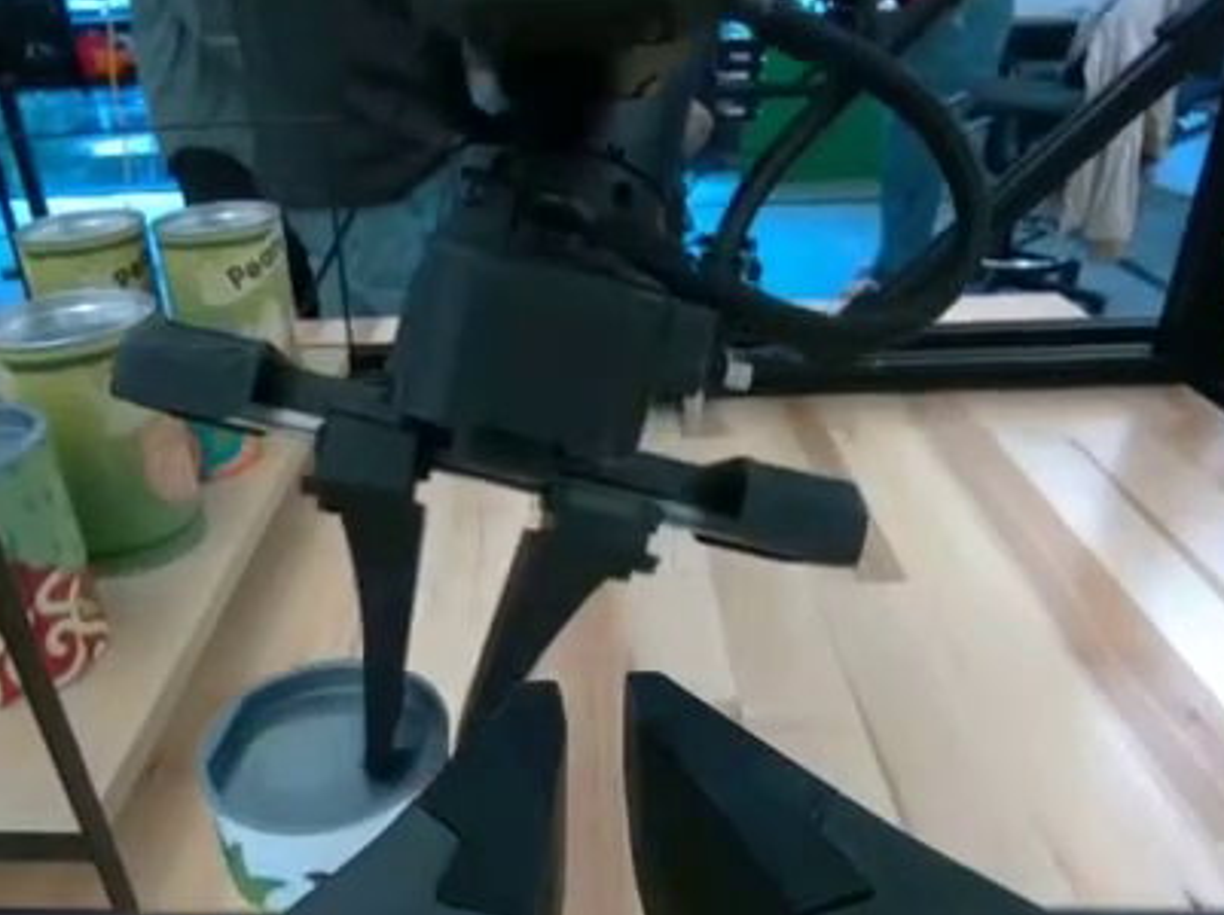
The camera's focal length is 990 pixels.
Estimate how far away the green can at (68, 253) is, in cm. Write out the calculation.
True span ≈ 6.1 cm
Edge pixels: (20, 256), (148, 249)
Apparent span = √((148 - 20)² + (256 - 249)²) = 128 px
Depth = focal length × true span / apparent span = 990 × 6.1 / 128 = 47.2 cm
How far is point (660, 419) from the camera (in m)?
0.611
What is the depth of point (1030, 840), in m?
0.319
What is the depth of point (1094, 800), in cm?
33.2
